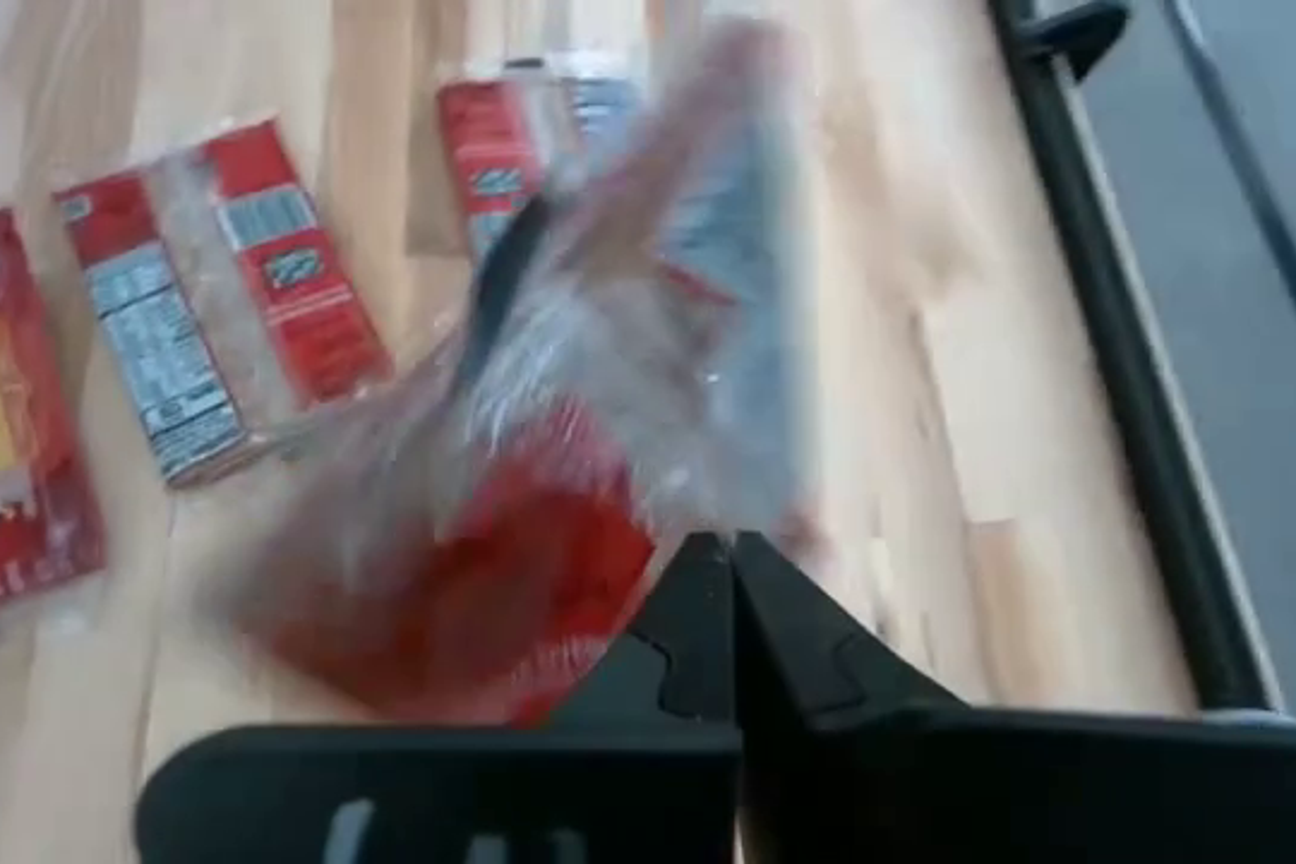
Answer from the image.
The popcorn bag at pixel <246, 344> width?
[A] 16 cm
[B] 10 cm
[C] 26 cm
[B]
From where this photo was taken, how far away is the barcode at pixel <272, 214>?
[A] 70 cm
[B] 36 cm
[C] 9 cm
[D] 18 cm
[B]
